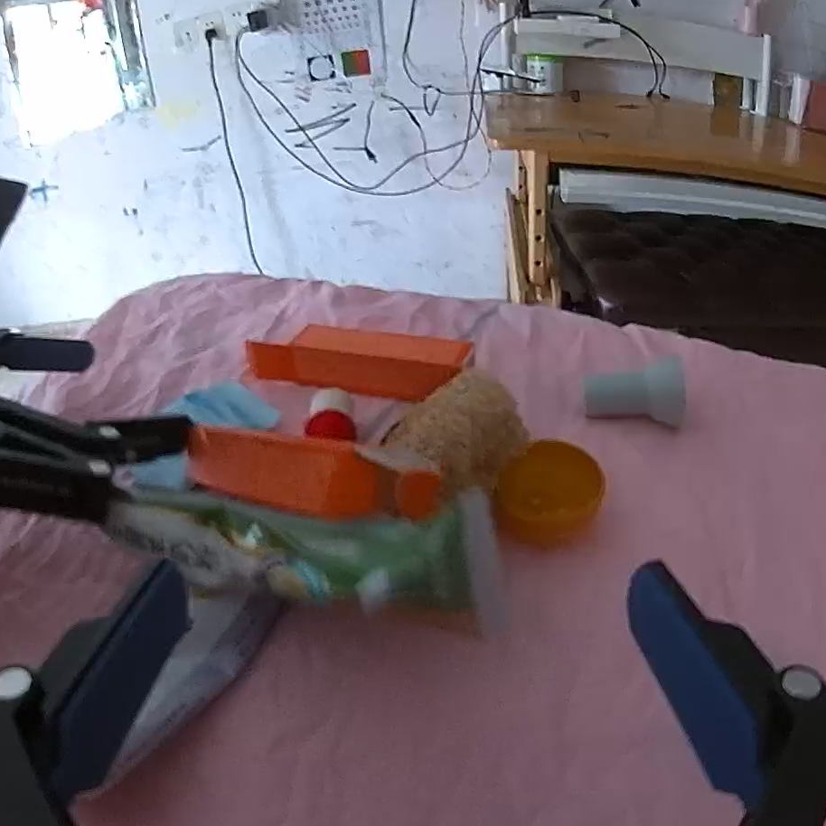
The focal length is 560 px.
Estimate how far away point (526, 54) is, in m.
1.174
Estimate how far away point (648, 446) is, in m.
0.232
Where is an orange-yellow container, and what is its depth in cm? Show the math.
Position in the image: (304, 474)
Edge pixels: (308, 515), (318, 439)
Span in the image = √((318 − 308)² + (515 − 439)²) = 77 px
Actual span ≈ 2.4 cm
Depth = focal length × actual span ÷ span in the image = 560 × 2.4 ÷ 77 = 17.5 cm
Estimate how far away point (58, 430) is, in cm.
16.4
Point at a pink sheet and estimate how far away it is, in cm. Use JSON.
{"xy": [408, 821], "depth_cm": 12.5}
